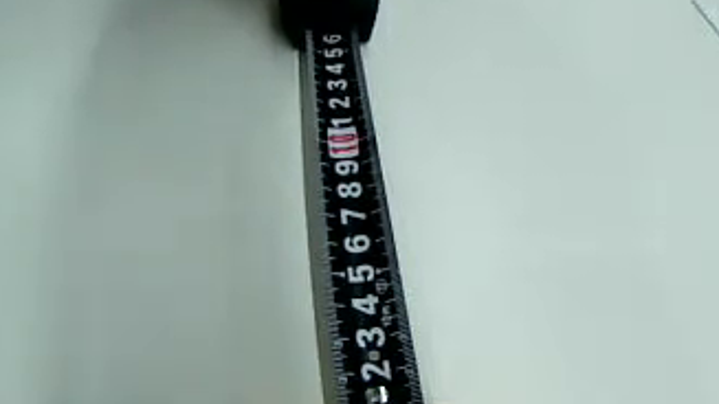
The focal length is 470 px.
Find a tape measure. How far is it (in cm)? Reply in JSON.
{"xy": [363, 321], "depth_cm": 13.1}
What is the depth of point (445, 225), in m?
0.164
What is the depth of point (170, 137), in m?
0.174
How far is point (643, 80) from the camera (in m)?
0.221
